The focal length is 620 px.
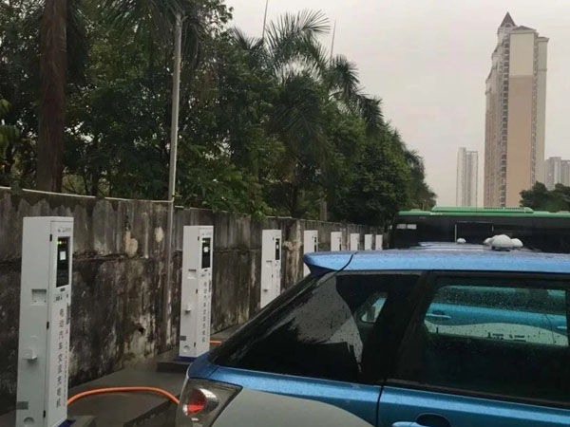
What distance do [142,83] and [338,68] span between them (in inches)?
307

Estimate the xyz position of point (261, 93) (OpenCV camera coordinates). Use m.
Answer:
(-0.48, -2.47, 12.68)

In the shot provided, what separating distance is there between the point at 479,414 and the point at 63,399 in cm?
336

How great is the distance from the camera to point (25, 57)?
11.0 meters

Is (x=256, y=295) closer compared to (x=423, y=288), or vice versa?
(x=423, y=288)

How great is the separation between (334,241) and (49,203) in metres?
8.46

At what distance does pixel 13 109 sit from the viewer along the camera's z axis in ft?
43.3

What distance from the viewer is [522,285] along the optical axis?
2238 millimetres

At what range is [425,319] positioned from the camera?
226 centimetres

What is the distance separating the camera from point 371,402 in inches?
83.8

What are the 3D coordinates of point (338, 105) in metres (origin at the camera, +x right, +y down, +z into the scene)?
(1.68, -3.37, 19.31)

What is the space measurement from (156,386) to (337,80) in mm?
12542

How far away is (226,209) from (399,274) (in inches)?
323

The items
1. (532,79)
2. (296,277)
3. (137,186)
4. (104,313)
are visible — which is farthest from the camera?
(532,79)

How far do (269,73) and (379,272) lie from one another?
12948 mm

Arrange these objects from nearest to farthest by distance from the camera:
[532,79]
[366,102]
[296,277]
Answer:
[296,277]
[366,102]
[532,79]

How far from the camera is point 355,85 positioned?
17.8m

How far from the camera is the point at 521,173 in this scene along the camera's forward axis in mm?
46469

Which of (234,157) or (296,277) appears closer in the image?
(234,157)

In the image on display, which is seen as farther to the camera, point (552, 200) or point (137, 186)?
point (552, 200)

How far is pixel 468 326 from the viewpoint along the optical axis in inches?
99.3

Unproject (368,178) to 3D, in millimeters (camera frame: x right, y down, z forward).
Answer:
(3524, -1470, 26172)

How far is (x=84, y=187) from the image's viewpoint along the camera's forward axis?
1462 cm
